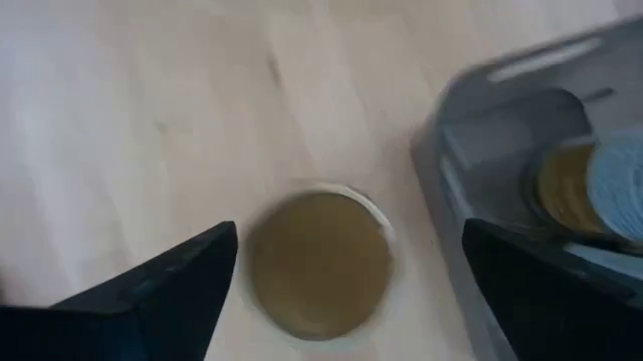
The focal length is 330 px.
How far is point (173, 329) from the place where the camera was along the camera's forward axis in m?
0.068

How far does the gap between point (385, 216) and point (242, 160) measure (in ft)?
0.346

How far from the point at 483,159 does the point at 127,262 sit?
0.844 ft

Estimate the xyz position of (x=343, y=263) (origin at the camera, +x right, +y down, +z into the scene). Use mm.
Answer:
(15, 58, 221)

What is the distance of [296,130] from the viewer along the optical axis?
0.743 ft

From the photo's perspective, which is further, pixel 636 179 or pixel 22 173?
pixel 22 173

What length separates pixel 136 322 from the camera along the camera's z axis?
0.056 m

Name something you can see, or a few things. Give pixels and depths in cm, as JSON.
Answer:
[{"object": "round tan-lidded spice jar", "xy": [319, 263], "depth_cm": 22.1}]

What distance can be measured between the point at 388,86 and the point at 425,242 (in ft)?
0.360

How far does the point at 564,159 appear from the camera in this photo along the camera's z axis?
182 mm

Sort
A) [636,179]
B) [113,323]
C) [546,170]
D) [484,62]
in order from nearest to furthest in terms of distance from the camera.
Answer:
1. [113,323]
2. [636,179]
3. [546,170]
4. [484,62]

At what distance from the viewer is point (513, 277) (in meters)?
0.085

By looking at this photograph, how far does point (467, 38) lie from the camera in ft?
0.740

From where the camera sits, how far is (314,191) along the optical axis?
224mm

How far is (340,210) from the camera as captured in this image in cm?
22.3

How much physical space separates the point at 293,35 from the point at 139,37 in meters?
0.113

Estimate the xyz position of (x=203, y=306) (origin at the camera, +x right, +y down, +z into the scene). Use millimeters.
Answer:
(-29, 32, 81)

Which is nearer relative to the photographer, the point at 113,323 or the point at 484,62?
the point at 113,323
